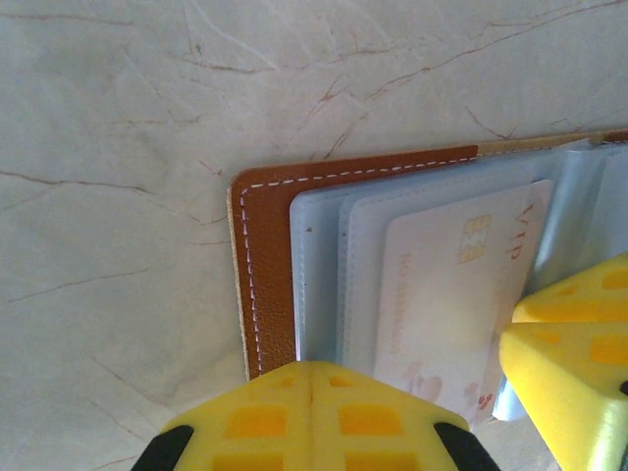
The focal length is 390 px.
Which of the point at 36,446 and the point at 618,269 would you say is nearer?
the point at 36,446

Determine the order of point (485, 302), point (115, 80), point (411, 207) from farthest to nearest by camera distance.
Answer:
1. point (485, 302)
2. point (411, 207)
3. point (115, 80)

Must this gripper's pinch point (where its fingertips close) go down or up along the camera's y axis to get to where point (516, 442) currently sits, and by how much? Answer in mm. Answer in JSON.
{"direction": "down", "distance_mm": 52}

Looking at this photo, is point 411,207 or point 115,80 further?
point 411,207

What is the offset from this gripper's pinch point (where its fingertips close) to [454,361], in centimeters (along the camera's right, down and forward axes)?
(4.0, -0.1, 1.3)

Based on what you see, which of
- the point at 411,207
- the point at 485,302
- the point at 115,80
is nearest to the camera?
the point at 115,80

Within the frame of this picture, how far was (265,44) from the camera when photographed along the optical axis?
68 mm

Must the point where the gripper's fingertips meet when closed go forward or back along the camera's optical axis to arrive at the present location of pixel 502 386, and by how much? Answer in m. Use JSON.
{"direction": "forward", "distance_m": 0.030}

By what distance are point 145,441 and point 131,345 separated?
29 mm

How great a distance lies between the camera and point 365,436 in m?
0.060

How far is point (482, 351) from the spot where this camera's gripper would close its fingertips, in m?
0.052

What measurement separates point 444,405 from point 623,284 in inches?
2.32

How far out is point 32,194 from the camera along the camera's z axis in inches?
2.53

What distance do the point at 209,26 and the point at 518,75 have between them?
0.070 meters

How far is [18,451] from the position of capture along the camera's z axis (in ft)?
0.270

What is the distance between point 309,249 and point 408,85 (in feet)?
0.131

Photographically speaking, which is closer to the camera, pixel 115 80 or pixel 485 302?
pixel 115 80

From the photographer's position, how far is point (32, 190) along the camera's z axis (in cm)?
6.4

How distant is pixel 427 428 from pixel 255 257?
4.5 cm

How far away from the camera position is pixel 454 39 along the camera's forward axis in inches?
3.14

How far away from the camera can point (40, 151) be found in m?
0.062

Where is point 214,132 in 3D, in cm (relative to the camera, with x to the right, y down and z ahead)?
(-1.7, -1.9, 7.1)

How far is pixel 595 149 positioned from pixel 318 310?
8.4 cm

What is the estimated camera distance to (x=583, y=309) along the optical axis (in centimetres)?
9.9

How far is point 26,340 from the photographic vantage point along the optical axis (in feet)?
0.241

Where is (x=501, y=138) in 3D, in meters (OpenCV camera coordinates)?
(0.048, -0.024, 0.095)

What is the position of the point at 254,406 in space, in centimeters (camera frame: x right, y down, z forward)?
(-1.0, 3.1, 7.0)
